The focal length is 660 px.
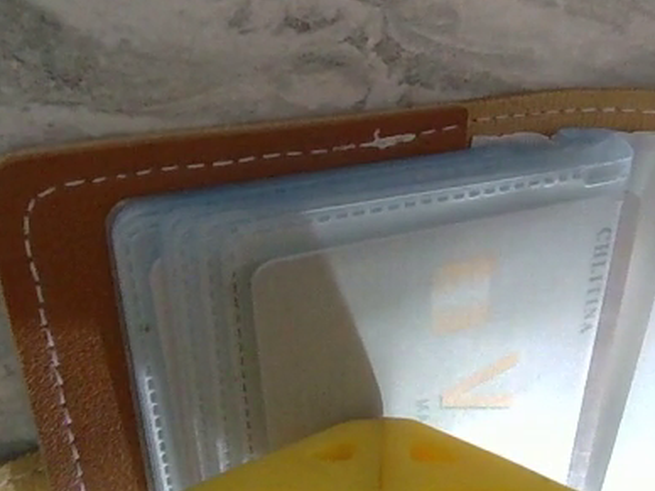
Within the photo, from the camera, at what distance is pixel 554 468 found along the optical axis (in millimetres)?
113

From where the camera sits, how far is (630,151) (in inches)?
3.56

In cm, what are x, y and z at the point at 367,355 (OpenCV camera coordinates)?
(0.5, 1.4, 8.7)

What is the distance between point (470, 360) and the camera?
0.093 metres

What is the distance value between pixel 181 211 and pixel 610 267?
6.2cm

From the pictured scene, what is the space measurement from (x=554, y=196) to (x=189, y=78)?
4.8 centimetres

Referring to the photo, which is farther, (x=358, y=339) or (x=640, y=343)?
(x=640, y=343)

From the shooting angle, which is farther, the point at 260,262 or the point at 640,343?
the point at 640,343

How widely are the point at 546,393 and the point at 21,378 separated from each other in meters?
0.074

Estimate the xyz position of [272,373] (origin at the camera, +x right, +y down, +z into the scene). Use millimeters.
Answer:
(-7, 16, 85)

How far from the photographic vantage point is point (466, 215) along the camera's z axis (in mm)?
83

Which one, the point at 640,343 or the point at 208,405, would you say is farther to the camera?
the point at 640,343

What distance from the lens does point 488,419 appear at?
3.93 inches

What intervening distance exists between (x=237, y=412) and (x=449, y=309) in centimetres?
3.1

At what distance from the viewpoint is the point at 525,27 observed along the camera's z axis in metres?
0.086

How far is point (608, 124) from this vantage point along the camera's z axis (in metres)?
0.092

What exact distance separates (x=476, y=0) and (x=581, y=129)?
2.5cm

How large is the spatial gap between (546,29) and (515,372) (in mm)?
49

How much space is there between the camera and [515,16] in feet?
0.278

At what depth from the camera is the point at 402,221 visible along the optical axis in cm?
8.1

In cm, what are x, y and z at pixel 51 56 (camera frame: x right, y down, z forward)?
(-2.8, -1.9, 6.8)
